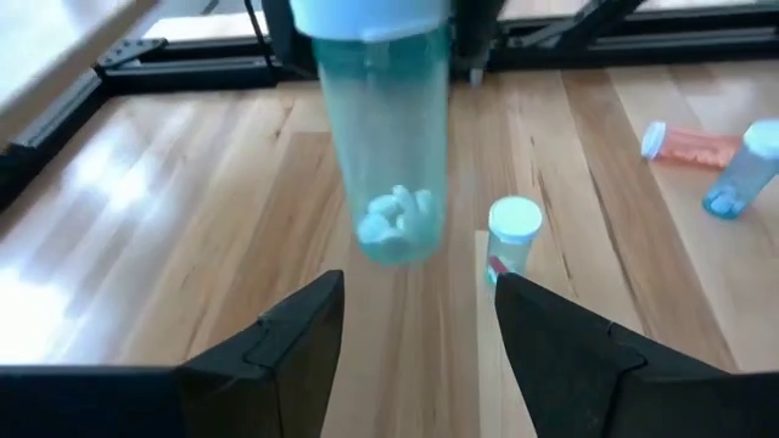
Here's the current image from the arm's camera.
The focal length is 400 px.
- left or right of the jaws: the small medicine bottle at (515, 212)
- Right for the small medicine bottle at (515, 212).
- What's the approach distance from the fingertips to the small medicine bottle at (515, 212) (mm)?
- That'd be 98mm.
